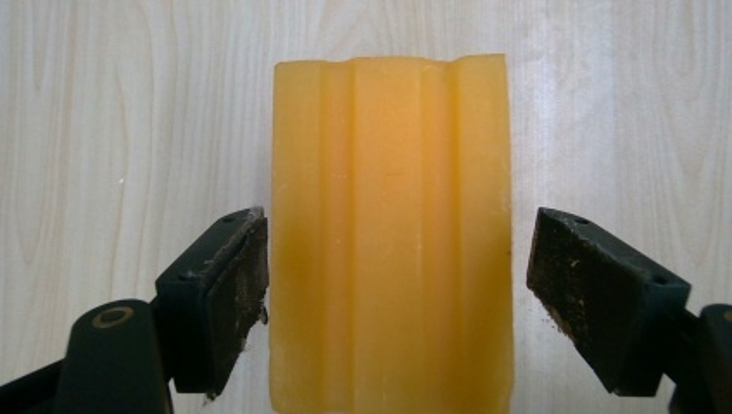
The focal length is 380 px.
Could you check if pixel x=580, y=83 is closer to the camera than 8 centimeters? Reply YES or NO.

NO.

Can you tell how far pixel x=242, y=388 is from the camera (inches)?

Approximately 7.7 inches.

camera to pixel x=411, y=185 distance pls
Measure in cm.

Approximately 10.8 centimeters.

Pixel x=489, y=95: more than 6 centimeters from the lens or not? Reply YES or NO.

YES.

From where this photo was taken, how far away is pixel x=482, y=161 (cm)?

Approximately 10.8 centimeters.

